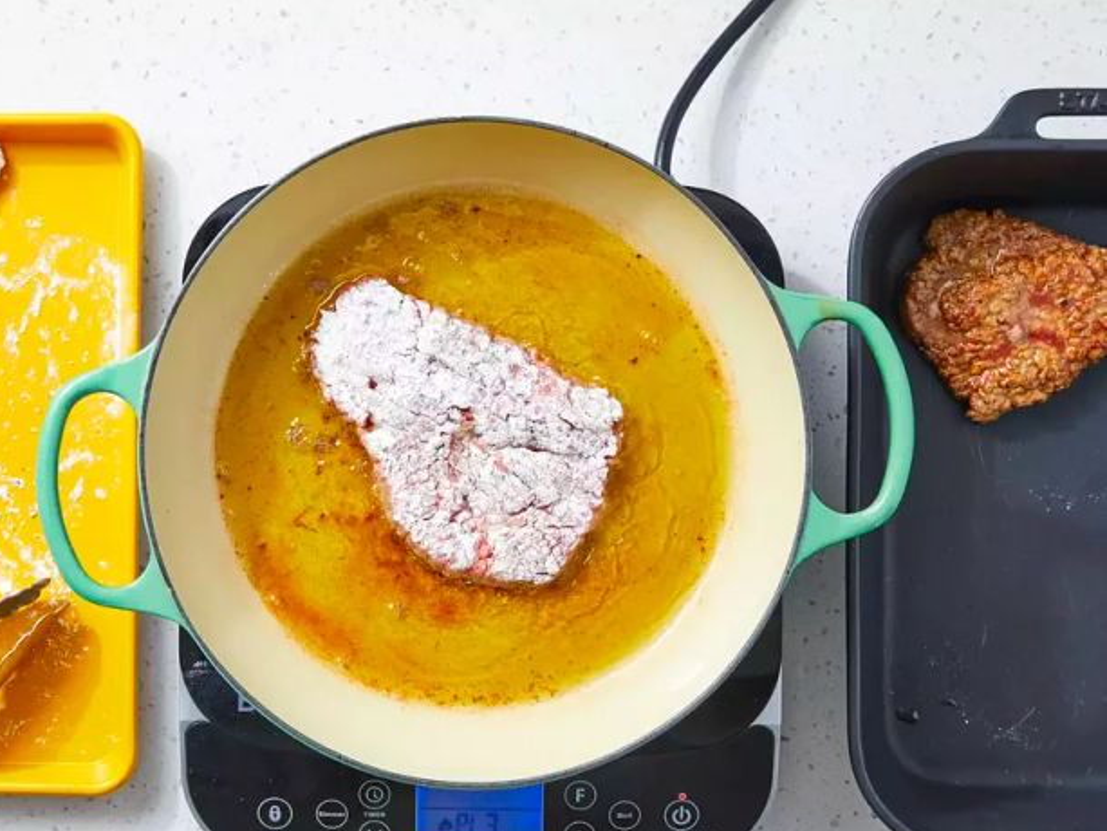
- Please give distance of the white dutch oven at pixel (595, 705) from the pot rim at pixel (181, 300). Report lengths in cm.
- About 26.9cm.
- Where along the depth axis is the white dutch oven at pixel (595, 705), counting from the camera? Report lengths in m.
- 0.902m from the camera.
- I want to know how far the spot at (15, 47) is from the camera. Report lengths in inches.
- Roughly 37.4in from the viewpoint.
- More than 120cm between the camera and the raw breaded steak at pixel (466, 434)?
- no
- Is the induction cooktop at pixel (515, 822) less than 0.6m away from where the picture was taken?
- no
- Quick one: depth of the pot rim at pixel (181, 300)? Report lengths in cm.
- Around 85.0cm.
